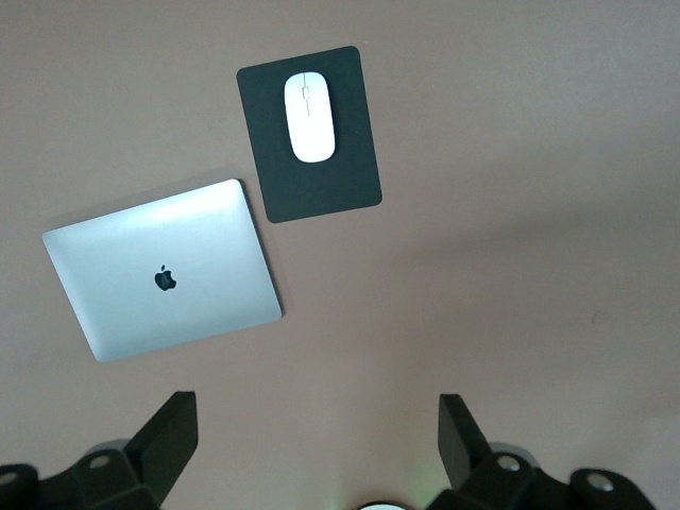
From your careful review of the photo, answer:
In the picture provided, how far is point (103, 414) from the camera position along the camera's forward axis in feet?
2.19

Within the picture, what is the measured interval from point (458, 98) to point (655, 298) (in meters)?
0.41

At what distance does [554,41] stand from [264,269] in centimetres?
49.1

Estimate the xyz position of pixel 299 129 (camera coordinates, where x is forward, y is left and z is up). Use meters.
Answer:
(0.537, 0.058, 0.170)

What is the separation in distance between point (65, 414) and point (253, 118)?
568mm

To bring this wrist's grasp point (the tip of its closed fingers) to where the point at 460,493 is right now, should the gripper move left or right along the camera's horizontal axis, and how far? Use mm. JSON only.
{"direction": "right", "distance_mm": 35}

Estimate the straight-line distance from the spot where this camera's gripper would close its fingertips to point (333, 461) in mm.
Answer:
581

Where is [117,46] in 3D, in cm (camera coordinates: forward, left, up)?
(53.8, 29.8, 28.1)

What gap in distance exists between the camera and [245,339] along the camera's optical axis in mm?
630

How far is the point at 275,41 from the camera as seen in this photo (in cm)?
53.3

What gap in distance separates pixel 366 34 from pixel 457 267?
0.34m

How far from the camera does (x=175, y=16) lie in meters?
0.53

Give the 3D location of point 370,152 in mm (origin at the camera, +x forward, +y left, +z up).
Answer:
(563, -37, 146)

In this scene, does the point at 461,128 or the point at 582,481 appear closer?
the point at 582,481

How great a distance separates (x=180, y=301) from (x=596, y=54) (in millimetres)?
663

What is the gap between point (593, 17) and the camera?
52.0cm

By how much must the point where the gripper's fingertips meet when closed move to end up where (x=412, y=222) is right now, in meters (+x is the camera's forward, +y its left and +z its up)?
(0.420, -0.109, 0.115)

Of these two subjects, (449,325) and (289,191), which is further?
(449,325)

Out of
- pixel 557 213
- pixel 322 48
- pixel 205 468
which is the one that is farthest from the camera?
pixel 205 468

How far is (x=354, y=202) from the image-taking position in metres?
0.58

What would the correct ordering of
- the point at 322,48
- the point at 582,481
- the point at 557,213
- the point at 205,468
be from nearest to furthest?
1. the point at 582,481
2. the point at 322,48
3. the point at 557,213
4. the point at 205,468

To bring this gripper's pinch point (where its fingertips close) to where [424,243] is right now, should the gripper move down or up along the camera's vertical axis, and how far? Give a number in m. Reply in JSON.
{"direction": "up", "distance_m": 0.085}

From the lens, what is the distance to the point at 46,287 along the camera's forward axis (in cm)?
61.7

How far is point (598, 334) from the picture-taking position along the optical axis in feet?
2.02

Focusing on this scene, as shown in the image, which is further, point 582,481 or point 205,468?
point 205,468

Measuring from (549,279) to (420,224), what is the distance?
209mm

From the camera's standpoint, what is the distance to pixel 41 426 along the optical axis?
0.67 metres
